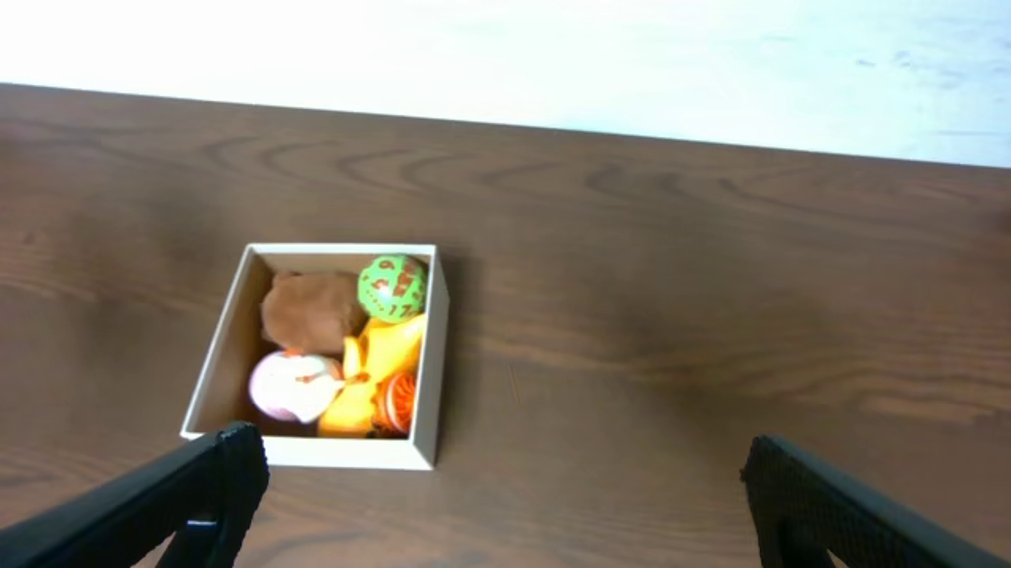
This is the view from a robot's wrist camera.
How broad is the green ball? I'd put it at 62 mm.
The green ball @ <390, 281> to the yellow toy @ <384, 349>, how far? Close to 64 mm.
